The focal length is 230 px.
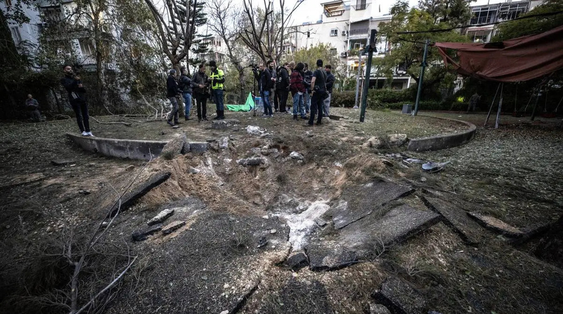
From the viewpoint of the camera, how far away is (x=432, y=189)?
329cm

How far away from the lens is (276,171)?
15.3ft

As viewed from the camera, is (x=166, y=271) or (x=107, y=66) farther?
(x=107, y=66)

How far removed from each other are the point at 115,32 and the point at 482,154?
17.2 m

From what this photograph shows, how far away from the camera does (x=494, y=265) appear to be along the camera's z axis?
6.57 feet

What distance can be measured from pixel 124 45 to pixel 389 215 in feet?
50.2

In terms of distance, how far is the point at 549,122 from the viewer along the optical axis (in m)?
9.53

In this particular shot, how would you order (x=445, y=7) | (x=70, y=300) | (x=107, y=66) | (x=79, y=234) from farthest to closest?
(x=445, y=7) > (x=107, y=66) > (x=79, y=234) > (x=70, y=300)

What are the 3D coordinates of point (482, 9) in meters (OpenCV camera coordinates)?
(20.98, -15.38, 23.98)

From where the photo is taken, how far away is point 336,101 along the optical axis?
1784cm

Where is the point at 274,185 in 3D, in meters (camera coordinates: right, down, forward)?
(-0.13, 0.54, 4.40)

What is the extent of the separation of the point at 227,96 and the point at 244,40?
13.4 meters

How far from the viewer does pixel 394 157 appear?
182 inches

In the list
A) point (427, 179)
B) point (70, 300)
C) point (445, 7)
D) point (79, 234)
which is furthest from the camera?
point (445, 7)

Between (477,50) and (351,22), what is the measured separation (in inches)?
1048

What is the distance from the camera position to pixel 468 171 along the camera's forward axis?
162 inches

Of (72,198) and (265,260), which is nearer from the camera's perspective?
(265,260)

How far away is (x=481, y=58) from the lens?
285 inches

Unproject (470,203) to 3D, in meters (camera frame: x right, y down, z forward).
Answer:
(2.42, 0.60, 2.95)

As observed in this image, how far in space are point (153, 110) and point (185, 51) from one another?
6.04 m

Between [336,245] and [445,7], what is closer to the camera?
[336,245]

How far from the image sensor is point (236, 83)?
24078mm

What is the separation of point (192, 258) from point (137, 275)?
0.48m
